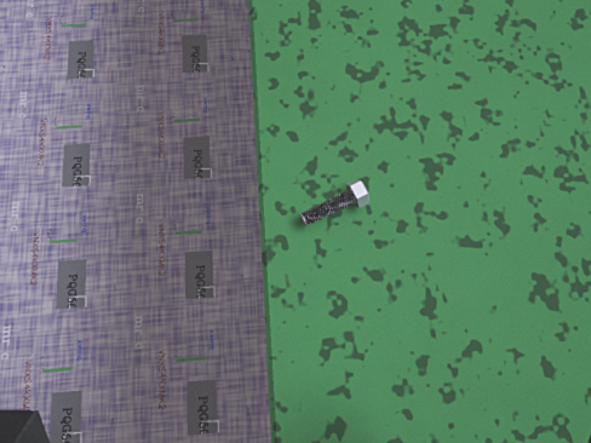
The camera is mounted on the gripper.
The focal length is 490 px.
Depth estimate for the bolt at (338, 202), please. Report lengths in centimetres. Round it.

The bolt at (338, 202) appears at a camera distance of 18 centimetres.

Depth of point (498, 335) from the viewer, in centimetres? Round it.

Point (498, 335) sits 18 centimetres from the camera.

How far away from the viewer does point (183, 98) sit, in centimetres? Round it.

The z-distance from the camera to point (183, 98) is 92 centimetres.

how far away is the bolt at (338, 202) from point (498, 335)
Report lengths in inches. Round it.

The 3D distance between point (498, 335) and the bolt at (338, 202) comes to 3 inches.

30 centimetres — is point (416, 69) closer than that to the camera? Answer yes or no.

yes

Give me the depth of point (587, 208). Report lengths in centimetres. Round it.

In camera coordinates, point (587, 208) has a depth of 19 centimetres.

